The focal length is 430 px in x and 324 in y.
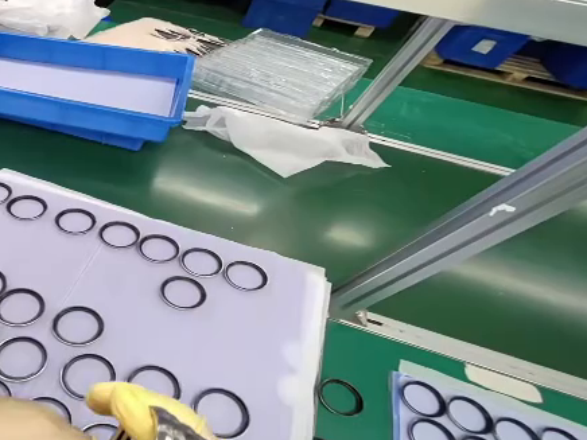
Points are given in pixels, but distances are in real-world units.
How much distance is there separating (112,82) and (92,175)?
30.2 centimetres

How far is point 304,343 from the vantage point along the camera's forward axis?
55.1 centimetres

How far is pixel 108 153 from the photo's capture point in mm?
897

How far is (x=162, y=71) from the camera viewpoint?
0.911 m

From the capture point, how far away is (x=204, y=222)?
1.342m

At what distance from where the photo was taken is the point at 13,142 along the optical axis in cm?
82.4

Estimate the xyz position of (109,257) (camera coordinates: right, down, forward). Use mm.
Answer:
(-215, 65, 500)

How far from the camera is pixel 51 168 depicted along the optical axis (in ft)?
3.020

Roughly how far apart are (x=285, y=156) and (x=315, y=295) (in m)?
0.478

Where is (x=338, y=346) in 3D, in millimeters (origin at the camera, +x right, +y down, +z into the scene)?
(54, 241, 712)

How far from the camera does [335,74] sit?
1.271m

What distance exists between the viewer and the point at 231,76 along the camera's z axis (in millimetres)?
1093

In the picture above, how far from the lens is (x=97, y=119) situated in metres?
0.708

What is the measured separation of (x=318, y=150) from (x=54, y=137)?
588mm

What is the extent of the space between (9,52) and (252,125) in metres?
0.629

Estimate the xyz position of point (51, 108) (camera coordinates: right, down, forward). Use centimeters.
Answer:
(-41.2, -27.2, 67.5)
